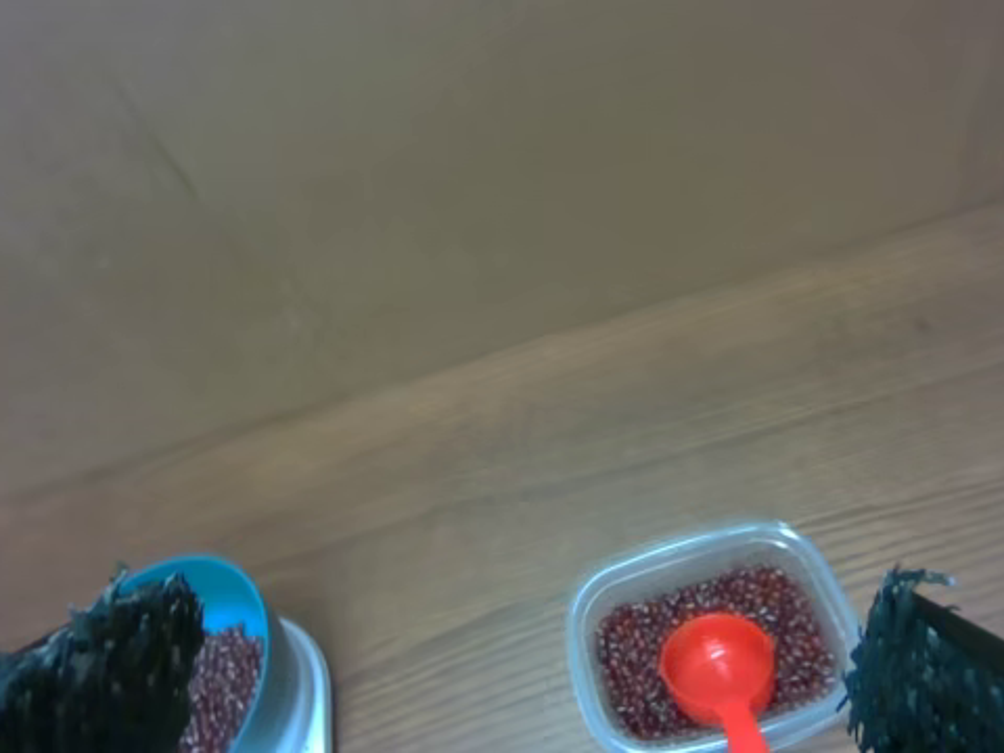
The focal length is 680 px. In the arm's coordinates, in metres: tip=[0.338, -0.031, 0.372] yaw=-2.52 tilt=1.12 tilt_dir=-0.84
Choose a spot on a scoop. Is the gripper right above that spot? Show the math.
Scoop: at (718, 655)
Spot straight below the gripper: below the picture
Error right in the picture: about 0.031 m
Error up in the picture: about 0.093 m
Picture right, in the arm's axes = (cos(yaw), sin(yaw)) = (cos(-2.52), sin(-2.52)) = (-0.813, -0.582)
Picture up, in the arm's axes = (-sin(yaw), cos(yaw)) = (0.582, -0.813)
Move = error right * picture right + error up * picture up = 0.031 * (-0.813, -0.582) + 0.093 * (0.582, -0.813) = (0.029, -0.094) m
Target = tip + move = (0.338, -0.031) + (0.029, -0.094) = (0.367, -0.125) m
Length of the move = sqrt(0.029^2 + (-0.094)^2) = 0.098 m
Lined up (within 0.02 m)? 0.098 >= 0.02, so no
